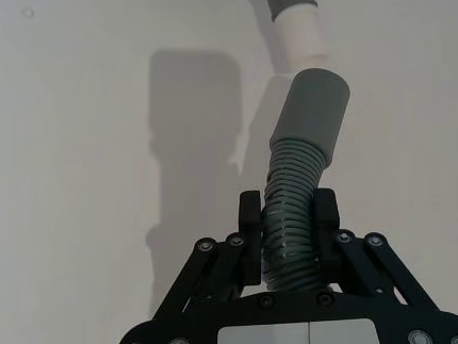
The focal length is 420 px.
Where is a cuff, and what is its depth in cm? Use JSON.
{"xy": [310, 114], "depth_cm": 18.0}
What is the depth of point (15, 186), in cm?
19.3
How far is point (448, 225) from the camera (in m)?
0.339
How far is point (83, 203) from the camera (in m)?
0.202
